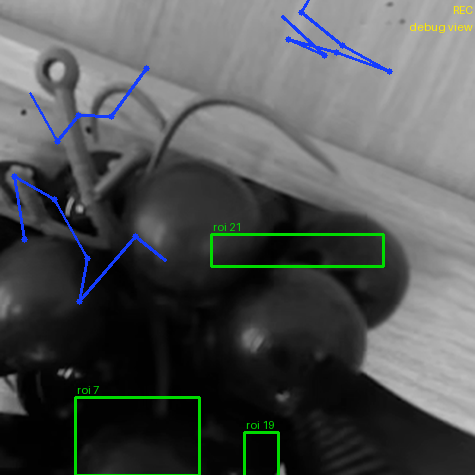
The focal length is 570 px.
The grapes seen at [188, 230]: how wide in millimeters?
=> around 19 millimeters
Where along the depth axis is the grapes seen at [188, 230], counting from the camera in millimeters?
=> around 73 millimeters
